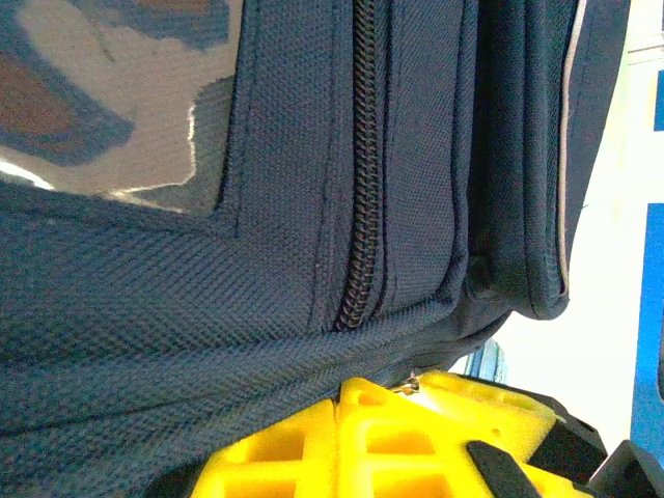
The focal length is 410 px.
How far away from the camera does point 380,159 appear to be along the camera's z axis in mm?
76

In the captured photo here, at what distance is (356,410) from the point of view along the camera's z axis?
0.075 metres

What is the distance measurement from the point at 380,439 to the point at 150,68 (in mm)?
69

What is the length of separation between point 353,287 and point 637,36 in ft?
2.510

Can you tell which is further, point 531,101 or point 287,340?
point 531,101

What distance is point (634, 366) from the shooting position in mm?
582

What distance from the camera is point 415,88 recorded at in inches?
3.25

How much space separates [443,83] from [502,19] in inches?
1.04

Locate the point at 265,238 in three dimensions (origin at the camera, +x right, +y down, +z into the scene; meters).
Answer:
(-0.011, -0.002, 0.065)

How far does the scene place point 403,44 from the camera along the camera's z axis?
77 mm

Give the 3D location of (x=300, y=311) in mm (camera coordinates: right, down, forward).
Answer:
(-5, 11, 69)

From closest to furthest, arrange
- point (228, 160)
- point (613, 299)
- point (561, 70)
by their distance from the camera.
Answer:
point (228, 160) → point (561, 70) → point (613, 299)

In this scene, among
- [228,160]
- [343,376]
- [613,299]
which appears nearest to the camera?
[228,160]

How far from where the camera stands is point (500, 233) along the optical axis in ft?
0.366

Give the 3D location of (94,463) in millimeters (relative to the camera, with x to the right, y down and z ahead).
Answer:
(-29, 26, 50)

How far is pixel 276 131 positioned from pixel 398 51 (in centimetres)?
3.0

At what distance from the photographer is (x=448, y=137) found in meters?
0.096

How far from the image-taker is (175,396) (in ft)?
0.177

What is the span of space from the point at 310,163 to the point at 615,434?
28.16 inches

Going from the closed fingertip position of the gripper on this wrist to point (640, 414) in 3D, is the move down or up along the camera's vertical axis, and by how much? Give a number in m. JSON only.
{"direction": "down", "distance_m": 0.199}

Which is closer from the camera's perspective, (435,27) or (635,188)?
(435,27)

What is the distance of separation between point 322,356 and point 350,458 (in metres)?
0.017

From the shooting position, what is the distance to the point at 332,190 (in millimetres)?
73

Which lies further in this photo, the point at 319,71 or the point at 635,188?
the point at 635,188

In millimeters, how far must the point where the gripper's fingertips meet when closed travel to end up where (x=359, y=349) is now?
23

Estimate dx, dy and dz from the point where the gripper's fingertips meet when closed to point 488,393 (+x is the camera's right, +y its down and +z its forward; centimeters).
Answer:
(5.6, 1.8, 5.5)

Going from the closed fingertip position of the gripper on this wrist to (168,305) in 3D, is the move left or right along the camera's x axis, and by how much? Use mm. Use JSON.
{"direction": "left", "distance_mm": 23}
